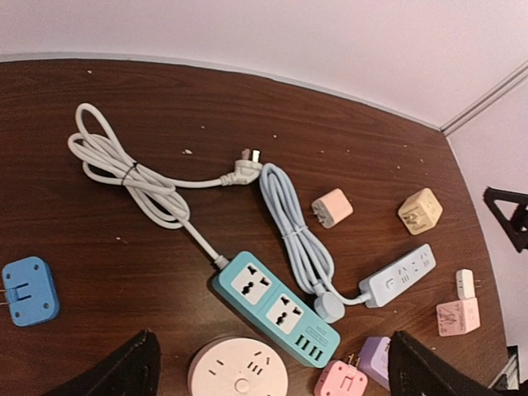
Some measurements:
[request] A crop window is centered on the beige cube adapter @ (420, 211). To re-center it on the round pink socket, which way should it slide, left or right?
[reply] left
[request] If you average the pixel positions of the beige cube adapter @ (420, 211) and the plug, is the result to the right or left of the beige cube adapter @ (420, 211)?
[reply] left
[request] If y coordinates were measured upward from the bottom edge of the photo, which of the small pink adapter @ (332, 207) or the plug would have the smaller y?
[reply] the plug
[request] A bar sliding in from the left side of the image would reach which one last, the round pink socket or the small pink adapter @ (332, 207)?
[reply] the small pink adapter
[request] In the camera's view, should the gripper head left or right to get from the pale blue power strip @ (400, 276) to the teal power strip @ (276, 309)?
[reply] left
[request] If a card slides sideways across the lens and the teal power strip @ (276, 309) is still visible after the pale blue power strip @ (400, 276) is hidden, which side did the card come from, left or right?
[reply] right
